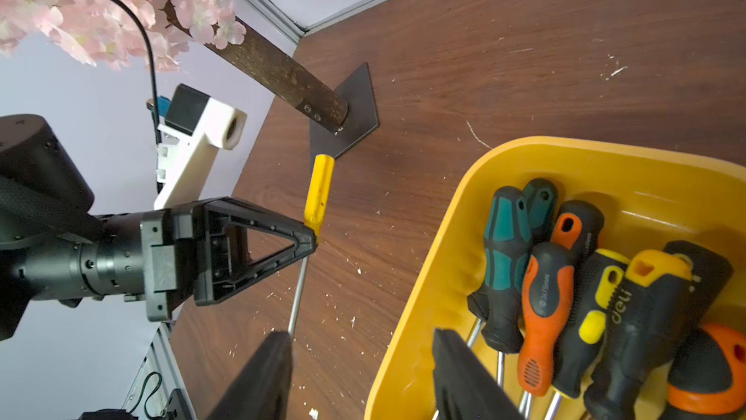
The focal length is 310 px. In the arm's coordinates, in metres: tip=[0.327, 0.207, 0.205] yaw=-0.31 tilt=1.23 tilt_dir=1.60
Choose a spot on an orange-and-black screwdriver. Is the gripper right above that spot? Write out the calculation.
Orange-and-black screwdriver: pixel (698, 416)
Where the gripper would land: (534, 385)
Error right in the image ≈ 0.066 m
Error up in the image ≈ -0.013 m
Image right, in the arm's axes = (cos(yaw), sin(yaw)) = (cos(-0.31), sin(-0.31)) = (0.952, -0.305)
Image up, in the arm's axes = (-sin(yaw), cos(yaw)) = (0.305, 0.952)
Move = error right · image right + error up · image up = 0.066 · (0.952, -0.305) + (-0.013) · (0.305, 0.952) = (0.059, -0.033) m
Goal = tip + move = (0.327, 0.207) + (0.059, -0.033) = (0.386, 0.174) m
Length of the move = √(0.059² + (-0.033)²) = 0.068 m
Lined up (within 0.02 m)? 0.068 ≥ 0.02, so no
